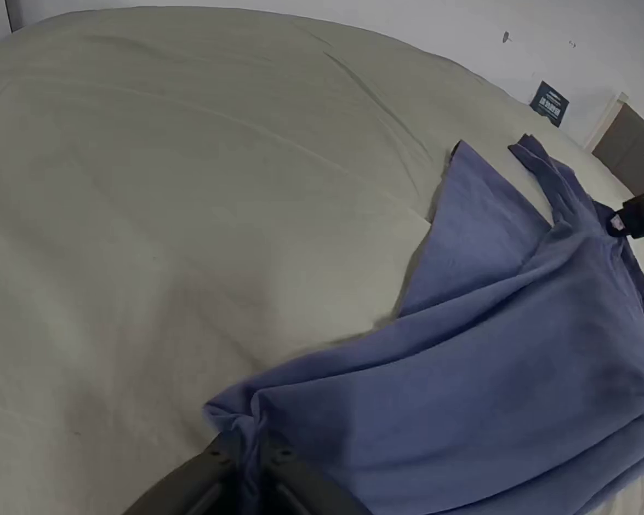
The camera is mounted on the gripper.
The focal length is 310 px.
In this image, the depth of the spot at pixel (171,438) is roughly 8.8 cm.
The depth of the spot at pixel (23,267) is 10.3 cm.
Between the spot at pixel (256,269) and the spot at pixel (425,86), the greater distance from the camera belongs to the spot at pixel (425,86).
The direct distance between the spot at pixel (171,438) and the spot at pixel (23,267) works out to 11.4 cm.
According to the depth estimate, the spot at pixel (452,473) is 11.5 cm from the camera.
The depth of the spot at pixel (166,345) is 10.7 cm.
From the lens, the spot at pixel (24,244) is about 11.0 cm away.
